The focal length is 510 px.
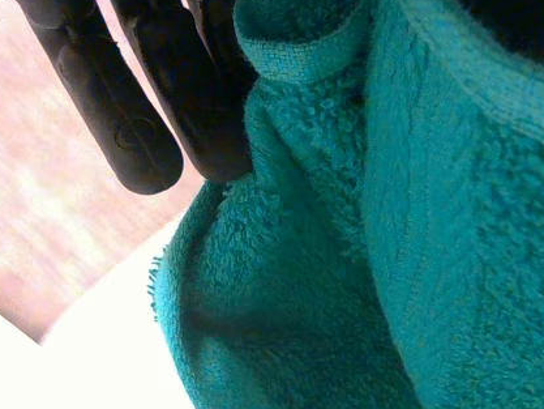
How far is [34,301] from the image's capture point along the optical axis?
69.5cm

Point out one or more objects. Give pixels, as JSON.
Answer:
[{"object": "terry cloth", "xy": [453, 299]}]

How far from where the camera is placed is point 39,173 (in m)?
0.648

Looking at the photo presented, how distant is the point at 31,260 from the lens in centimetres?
67.8

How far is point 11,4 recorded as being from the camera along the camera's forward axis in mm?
584

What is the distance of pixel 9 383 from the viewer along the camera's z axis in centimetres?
59.5

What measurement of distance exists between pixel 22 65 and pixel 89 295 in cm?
31.1

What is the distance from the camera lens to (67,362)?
1.994 ft

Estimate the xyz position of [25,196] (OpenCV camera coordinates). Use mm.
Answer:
(-311, -10, 652)

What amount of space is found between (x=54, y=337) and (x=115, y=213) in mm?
186

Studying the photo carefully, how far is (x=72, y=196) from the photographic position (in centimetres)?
66.7

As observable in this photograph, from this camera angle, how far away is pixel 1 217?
65.2 cm

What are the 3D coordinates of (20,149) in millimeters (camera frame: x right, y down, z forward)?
(-310, -68, 634)
